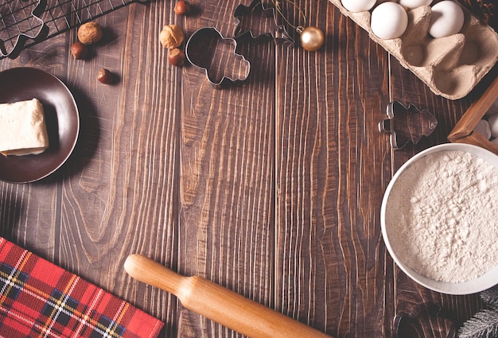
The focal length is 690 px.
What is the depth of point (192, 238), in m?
0.794
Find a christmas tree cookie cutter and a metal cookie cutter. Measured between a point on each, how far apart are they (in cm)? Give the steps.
Christmas tree cookie cutter: at (406, 124), depth ≈ 81.7 cm
Metal cookie cutter: at (216, 56), depth ≈ 82.0 cm
Difference in the image plane ≈ 23.9 cm
Depth difference = 82.0 − 81.7 = 0.3 cm
Straight-line distance = √(difference in the image plane² + depth difference²) = √(23.9² + 0.3²) = 23.9 cm
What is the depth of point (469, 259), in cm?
77.4
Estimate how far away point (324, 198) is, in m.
0.802
